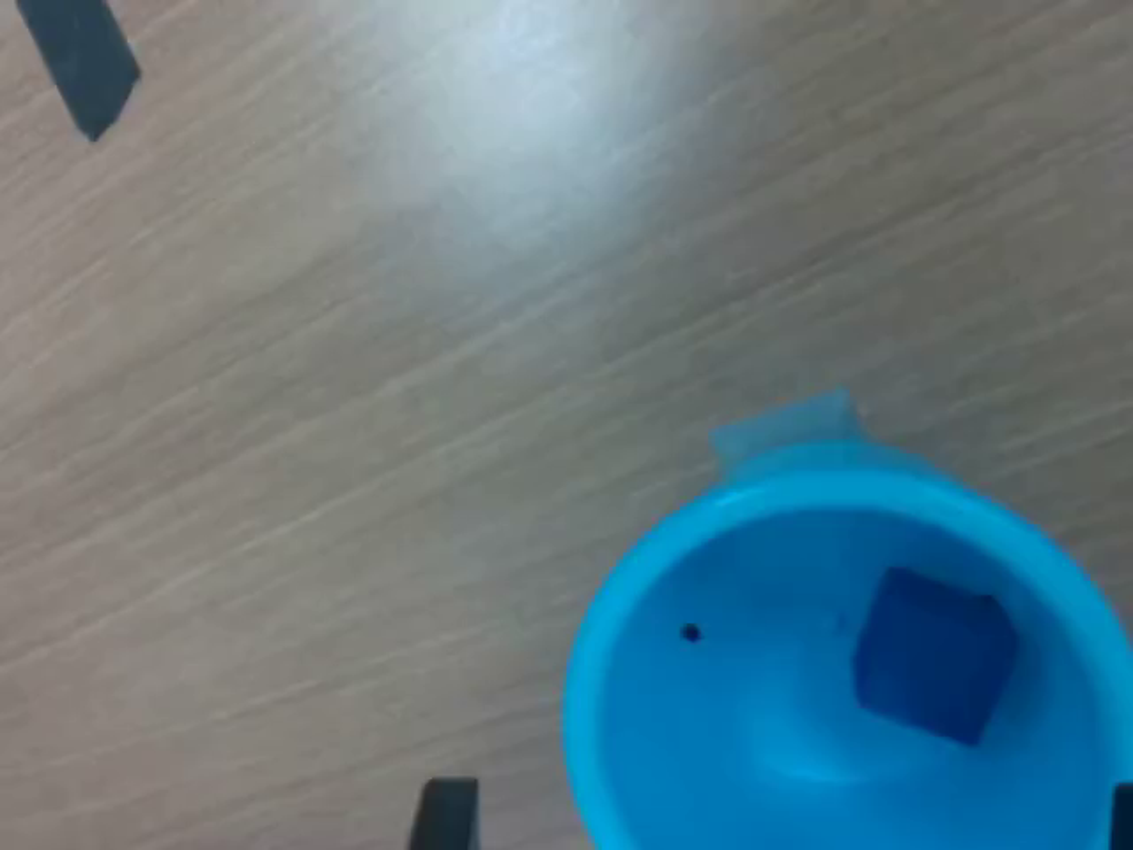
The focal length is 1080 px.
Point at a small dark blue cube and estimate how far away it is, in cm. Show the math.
Position in the image: (939, 645)
Edges: (912, 724), (958, 588)
Apparent span = √((958 − 912)² + (724 − 588)²) = 144 px
True span ≈ 3.1 cm
Distance = focal length × true span ÷ apparent span = 1080 × 3.1 ÷ 144 = 23.2 cm
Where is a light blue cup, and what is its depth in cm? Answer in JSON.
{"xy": [717, 730], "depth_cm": 26.3}
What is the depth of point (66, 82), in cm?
28.1
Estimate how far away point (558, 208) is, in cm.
25.8
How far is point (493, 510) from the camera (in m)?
0.276
